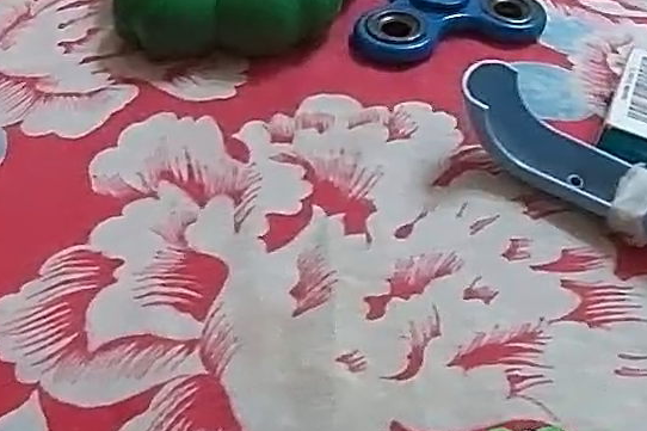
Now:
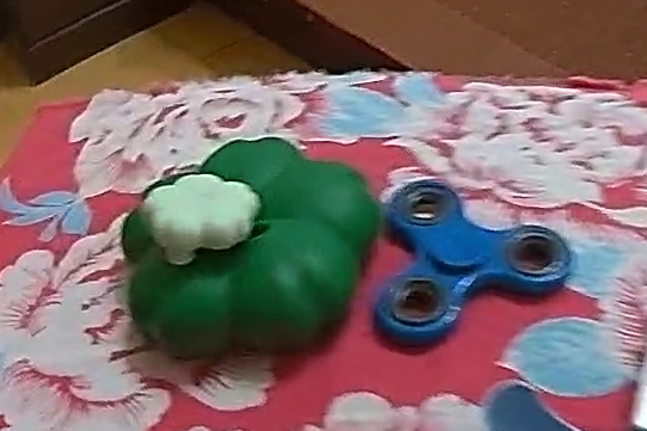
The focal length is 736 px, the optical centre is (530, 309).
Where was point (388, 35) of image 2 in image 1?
out of view
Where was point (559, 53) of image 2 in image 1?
out of view
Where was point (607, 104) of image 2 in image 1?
out of view
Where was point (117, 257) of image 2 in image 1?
out of view
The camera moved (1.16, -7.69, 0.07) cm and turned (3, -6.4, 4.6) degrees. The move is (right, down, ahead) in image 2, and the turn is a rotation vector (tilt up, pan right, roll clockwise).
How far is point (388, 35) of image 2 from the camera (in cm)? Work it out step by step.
In image 1: out of view, so can't triangulate
Depth ~ 101.8 cm
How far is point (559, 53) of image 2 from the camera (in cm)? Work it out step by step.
In image 1: out of view, so can't triangulate
Depth ~ 82.3 cm
